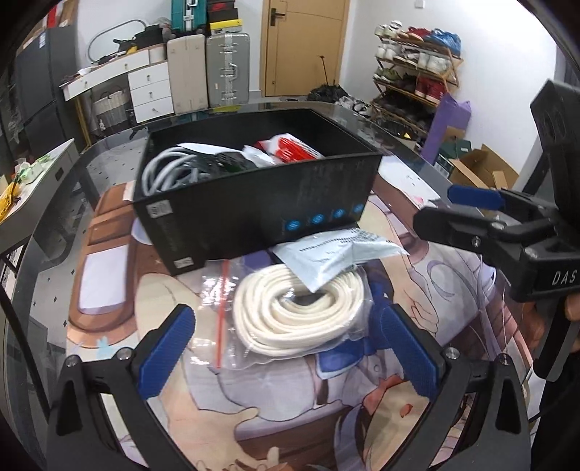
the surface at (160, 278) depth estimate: 152 mm
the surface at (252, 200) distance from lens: 137 mm
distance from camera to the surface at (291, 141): 191 mm
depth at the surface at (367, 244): 138 mm
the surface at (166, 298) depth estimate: 142 mm
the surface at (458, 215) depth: 88 mm
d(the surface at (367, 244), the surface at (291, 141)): 118 mm
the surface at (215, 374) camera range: 113 mm
